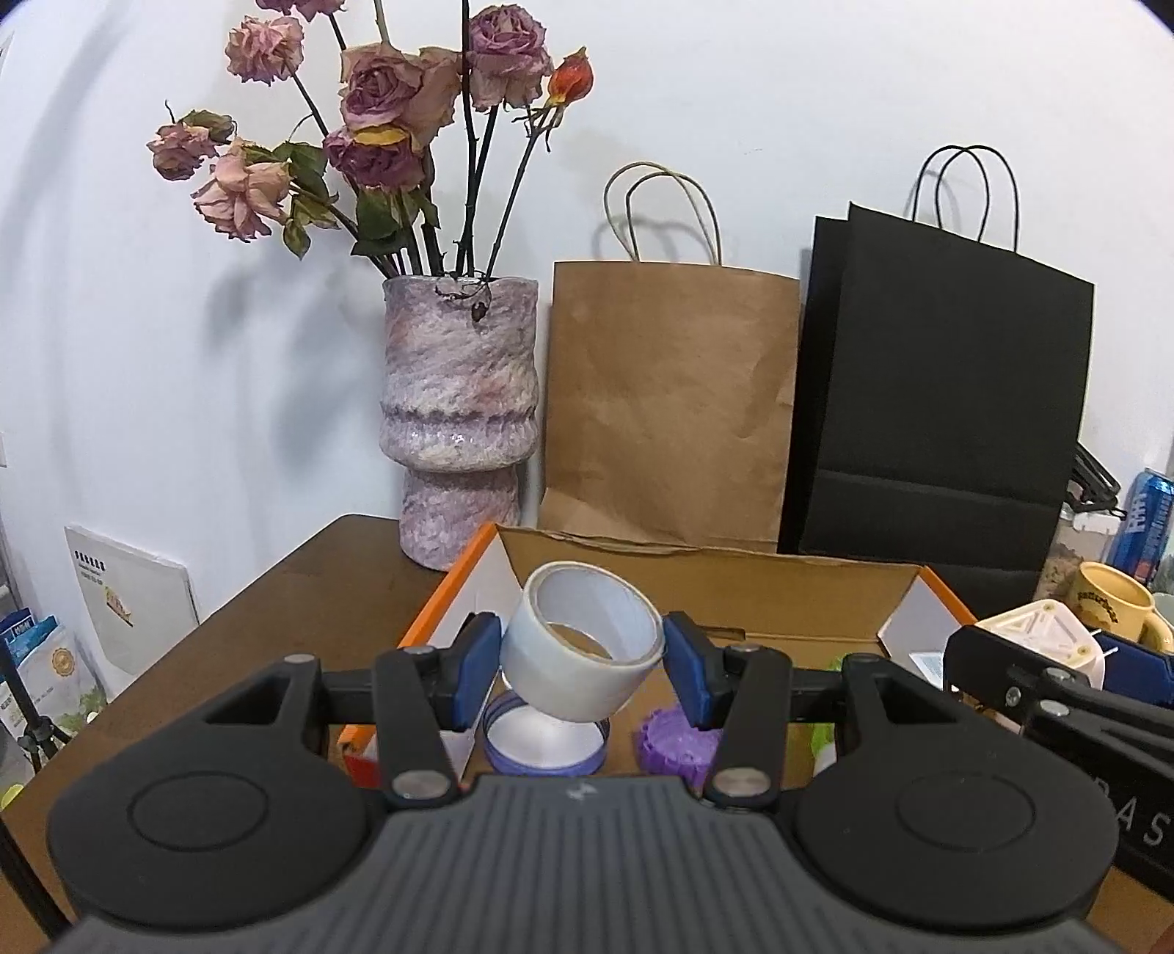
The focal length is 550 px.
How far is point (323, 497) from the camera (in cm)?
57.9
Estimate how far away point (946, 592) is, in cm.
31.4
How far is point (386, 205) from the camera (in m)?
0.36
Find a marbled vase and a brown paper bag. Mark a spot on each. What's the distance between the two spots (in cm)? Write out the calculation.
Marbled vase: at (462, 379), depth ≈ 38.1 cm
Brown paper bag: at (670, 372), depth ≈ 41.8 cm
Offset across the image ≈ 15.5 cm
Depth offset = 41.8 − 38.1 = 3.7 cm
Straight-line distance = √(offset across the image² + depth offset²) = √(15.5² + 3.7²) = 15.9 cm
